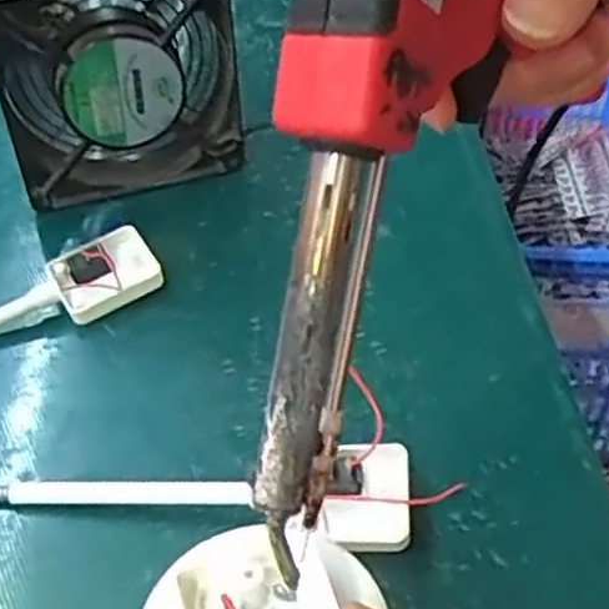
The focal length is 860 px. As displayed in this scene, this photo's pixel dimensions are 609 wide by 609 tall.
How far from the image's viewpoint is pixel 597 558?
0.312m

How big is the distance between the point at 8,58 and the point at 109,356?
15.4 centimetres

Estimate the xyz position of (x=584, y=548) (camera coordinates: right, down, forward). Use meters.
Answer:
(0.101, 0.088, 0.315)

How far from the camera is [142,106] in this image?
44.4 cm

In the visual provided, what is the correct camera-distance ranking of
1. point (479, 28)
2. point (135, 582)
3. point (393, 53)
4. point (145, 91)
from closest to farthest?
point (393, 53) < point (479, 28) < point (135, 582) < point (145, 91)

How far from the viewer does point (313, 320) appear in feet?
0.650

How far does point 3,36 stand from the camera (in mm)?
399

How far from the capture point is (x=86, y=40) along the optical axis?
420mm

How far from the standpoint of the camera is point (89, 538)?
1.076 feet

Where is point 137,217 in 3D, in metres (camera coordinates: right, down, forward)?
(-0.090, -0.047, 0.464)

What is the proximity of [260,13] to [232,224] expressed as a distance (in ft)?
0.805

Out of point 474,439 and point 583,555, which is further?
point 474,439

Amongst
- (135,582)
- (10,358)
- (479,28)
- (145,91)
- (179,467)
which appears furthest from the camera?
(145,91)

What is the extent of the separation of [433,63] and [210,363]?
0.216m

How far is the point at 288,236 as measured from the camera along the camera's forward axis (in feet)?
1.469

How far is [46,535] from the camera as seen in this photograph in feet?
1.076

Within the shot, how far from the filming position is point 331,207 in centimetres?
19.7

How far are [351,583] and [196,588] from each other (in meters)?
0.042

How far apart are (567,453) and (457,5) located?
0.203m

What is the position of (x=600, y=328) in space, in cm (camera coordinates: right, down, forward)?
(32.8, 2.7, 96.2)

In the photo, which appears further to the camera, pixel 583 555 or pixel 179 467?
pixel 179 467

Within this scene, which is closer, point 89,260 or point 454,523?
point 454,523

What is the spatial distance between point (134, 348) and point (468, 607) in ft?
0.599
